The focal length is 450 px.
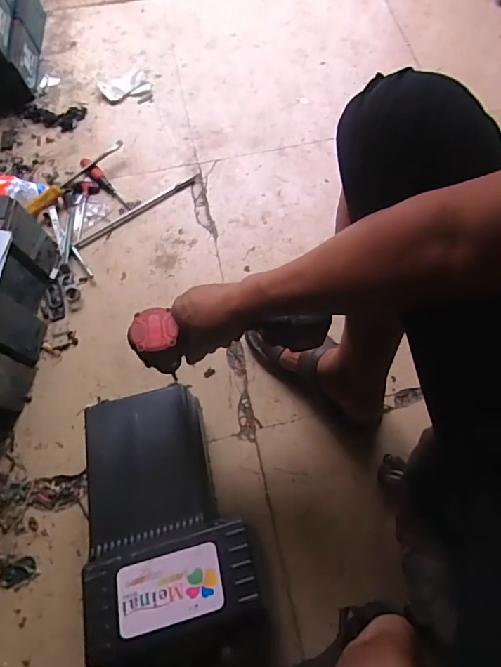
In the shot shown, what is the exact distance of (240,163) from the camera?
3.220 feet

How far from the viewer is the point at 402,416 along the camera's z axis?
786 mm

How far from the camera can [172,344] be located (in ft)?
1.802

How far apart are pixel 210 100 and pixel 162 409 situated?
77.8 centimetres

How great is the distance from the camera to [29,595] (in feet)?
2.439

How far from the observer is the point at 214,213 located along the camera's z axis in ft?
3.083

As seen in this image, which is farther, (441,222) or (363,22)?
(363,22)

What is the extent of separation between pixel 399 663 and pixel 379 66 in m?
1.242

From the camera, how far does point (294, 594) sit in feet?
2.369

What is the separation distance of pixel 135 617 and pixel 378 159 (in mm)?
586

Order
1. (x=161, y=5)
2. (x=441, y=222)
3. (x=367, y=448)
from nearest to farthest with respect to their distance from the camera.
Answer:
(x=441, y=222) < (x=367, y=448) < (x=161, y=5)

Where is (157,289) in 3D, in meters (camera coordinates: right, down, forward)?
(-0.176, -0.089, 0.884)

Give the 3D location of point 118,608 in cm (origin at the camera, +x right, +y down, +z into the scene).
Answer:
(-15.3, 32.4, 57.5)

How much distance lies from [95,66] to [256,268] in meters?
0.699

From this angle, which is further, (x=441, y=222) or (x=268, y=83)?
(x=268, y=83)

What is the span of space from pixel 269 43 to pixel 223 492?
1.088 meters

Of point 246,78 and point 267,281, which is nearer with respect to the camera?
point 267,281

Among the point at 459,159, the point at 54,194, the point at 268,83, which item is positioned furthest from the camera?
the point at 268,83

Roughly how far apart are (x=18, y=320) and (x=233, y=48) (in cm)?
85.8

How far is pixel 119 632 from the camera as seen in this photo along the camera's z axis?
56.4cm

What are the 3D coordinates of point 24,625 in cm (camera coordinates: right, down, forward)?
(-32.7, 42.8, 73.1)

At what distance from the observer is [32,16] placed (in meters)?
1.146

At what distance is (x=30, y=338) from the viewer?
84.4 centimetres
